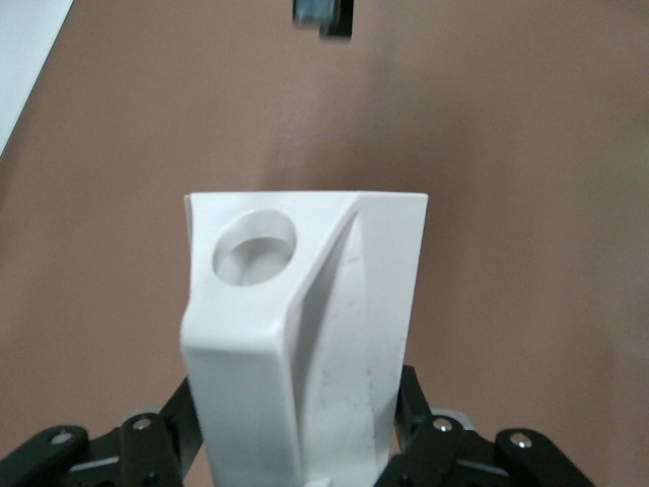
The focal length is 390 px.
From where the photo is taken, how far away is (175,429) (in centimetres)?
11.8

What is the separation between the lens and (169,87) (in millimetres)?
555

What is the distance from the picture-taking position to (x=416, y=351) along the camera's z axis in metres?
0.494

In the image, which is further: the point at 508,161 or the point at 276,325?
the point at 508,161

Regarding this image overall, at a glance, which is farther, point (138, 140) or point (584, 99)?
point (584, 99)

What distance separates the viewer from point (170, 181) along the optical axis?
20.69 inches

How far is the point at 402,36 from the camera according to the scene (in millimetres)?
594

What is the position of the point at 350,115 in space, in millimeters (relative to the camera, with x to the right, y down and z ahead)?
(32, -189, 560)

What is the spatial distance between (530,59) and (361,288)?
64.2 centimetres

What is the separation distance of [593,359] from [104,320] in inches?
24.51

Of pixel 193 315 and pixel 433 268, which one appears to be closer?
pixel 193 315

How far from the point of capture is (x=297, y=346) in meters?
0.103

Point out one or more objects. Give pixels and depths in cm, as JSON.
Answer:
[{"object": "cup", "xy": [304, 346], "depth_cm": 10.9}]

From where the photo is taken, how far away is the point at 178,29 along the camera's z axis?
576mm

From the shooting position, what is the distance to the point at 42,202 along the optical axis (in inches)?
20.10

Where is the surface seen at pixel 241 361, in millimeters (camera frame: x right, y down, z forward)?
(-19, 25, 85)

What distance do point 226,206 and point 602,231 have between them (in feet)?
1.966

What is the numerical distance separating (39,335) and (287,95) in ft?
1.466
